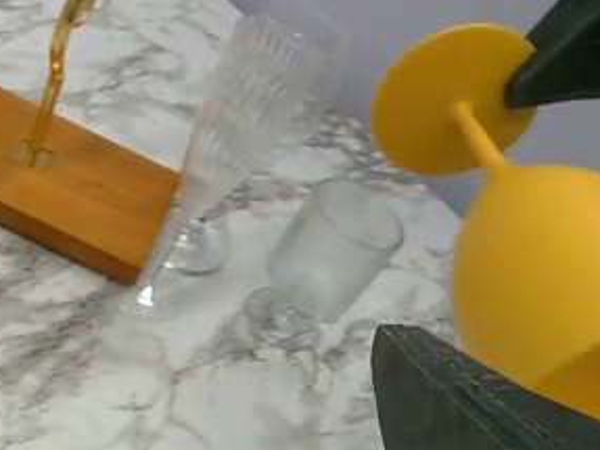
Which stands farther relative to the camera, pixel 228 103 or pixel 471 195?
pixel 471 195

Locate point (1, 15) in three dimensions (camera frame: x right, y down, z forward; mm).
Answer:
(-272, -191, 718)

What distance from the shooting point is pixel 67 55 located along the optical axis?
28.60 inches

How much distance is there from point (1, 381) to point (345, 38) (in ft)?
1.96

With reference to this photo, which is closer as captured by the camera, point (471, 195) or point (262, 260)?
point (262, 260)

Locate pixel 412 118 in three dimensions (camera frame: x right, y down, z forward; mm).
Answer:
(46, -45, 358)

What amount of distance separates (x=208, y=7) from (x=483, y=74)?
0.64m

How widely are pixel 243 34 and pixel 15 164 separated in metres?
0.20

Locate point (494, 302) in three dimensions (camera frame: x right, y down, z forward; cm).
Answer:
(5.8, 2.4, 26.1)

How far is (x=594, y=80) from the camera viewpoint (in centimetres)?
36.2

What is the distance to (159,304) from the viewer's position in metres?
0.56

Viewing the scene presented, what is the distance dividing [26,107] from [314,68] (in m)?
0.25

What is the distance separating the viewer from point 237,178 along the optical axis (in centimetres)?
49.7

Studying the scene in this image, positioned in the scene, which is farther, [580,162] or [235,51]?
[580,162]

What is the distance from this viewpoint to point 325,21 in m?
0.93

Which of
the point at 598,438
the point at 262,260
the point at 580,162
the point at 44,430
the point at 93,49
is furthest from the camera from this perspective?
the point at 580,162

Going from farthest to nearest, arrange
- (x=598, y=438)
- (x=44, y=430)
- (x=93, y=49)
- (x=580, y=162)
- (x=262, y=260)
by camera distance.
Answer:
1. (x=580, y=162)
2. (x=93, y=49)
3. (x=262, y=260)
4. (x=44, y=430)
5. (x=598, y=438)

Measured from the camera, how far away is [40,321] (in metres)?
0.50

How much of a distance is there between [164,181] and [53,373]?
19.6cm

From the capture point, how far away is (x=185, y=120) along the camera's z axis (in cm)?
74.2

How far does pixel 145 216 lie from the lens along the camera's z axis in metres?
0.58

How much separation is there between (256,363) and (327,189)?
129mm

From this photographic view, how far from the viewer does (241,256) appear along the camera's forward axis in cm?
64.4
